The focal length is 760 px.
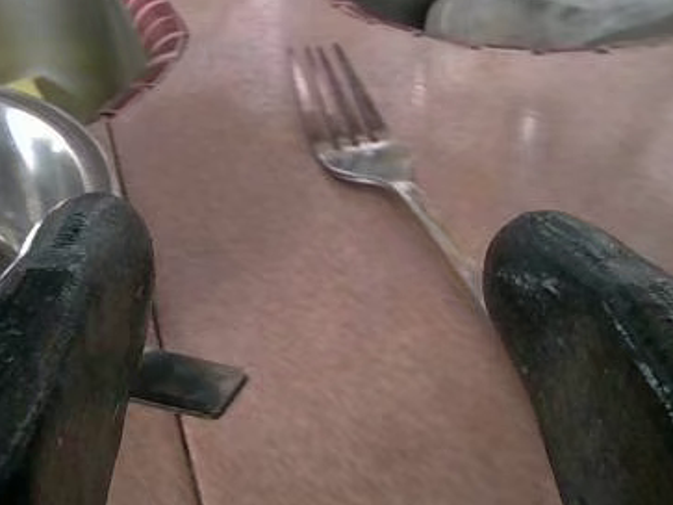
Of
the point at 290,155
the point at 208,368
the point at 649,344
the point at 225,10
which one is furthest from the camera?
the point at 225,10

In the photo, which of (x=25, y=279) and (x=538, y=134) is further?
(x=538, y=134)

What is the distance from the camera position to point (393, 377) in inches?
5.91

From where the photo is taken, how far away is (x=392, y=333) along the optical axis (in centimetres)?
15.9

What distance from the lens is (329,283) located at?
0.17 m

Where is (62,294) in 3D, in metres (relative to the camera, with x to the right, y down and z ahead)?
(-0.027, 0.004, 0.073)

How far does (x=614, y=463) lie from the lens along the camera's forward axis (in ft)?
0.26

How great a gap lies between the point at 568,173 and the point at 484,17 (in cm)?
34.6

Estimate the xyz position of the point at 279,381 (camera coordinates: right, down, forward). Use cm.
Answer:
(-1.2, 2.5, 14.8)

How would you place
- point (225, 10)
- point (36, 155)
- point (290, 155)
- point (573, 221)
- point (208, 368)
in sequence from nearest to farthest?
point (573, 221)
point (208, 368)
point (36, 155)
point (290, 155)
point (225, 10)

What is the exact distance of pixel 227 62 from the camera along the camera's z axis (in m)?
0.26

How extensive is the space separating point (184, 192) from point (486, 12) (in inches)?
15.13

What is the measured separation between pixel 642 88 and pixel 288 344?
0.16m

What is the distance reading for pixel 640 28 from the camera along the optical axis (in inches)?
19.23

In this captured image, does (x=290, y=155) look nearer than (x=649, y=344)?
No

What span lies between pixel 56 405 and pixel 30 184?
13.3 centimetres

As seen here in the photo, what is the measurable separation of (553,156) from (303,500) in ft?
0.41

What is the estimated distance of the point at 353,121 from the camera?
0.724ft

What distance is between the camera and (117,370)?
0.09m

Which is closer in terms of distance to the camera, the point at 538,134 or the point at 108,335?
the point at 108,335

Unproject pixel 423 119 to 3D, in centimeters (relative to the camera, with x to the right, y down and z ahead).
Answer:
(2.6, -4.0, 22.7)

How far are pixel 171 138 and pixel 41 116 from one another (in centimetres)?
4.6

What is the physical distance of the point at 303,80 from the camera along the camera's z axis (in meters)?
0.24
